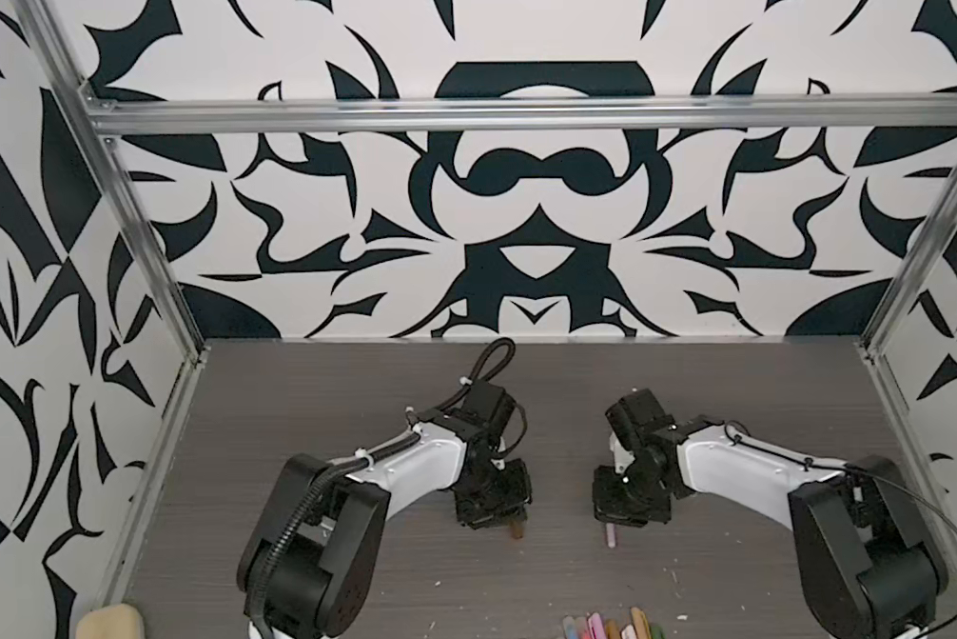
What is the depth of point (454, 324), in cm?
124.5
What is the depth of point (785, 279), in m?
1.191
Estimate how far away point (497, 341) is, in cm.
89.8
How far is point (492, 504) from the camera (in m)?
0.901
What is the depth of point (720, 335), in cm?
127.3
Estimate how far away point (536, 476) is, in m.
0.940
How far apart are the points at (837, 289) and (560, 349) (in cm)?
47.0
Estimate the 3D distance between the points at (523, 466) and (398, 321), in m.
0.442
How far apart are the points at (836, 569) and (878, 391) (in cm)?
76.9
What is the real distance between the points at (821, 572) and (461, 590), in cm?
49.8
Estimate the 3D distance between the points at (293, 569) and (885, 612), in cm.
45.7
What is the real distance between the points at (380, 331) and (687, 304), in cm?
52.9
